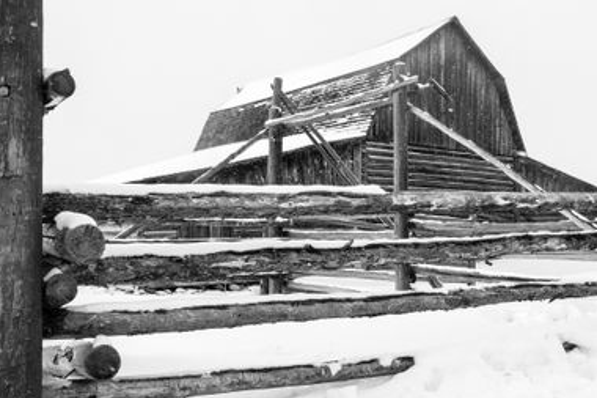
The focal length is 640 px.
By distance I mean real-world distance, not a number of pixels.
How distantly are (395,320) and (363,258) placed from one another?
46.7 inches

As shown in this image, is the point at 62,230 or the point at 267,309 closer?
the point at 62,230

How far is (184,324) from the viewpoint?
128 inches

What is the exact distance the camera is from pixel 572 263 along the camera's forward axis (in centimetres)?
1363

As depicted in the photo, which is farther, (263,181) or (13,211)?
(263,181)

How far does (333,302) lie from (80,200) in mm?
1452

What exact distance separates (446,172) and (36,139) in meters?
15.1

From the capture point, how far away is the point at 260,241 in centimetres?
350

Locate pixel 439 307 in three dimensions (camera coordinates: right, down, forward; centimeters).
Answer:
(87, 67, 390)

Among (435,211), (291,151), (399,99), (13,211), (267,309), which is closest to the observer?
(13,211)

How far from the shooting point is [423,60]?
18.1 m

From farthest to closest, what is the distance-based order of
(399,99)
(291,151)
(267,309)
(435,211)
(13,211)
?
(291,151) > (399,99) > (435,211) > (267,309) > (13,211)

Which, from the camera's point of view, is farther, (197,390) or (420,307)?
(420,307)

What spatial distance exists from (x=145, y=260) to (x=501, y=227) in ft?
21.1

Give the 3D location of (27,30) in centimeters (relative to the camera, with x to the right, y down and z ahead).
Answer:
(-118, -73, 288)

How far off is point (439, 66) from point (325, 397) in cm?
1618

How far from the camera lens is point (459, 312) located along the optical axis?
16.9 feet

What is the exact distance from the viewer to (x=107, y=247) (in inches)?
127

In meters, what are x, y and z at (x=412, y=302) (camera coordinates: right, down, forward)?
(0.69, 0.63, 3.84)

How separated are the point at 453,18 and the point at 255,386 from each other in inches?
691

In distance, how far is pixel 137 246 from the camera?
329 cm

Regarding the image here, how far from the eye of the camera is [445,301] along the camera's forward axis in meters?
3.91

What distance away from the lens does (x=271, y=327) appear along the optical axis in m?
4.85
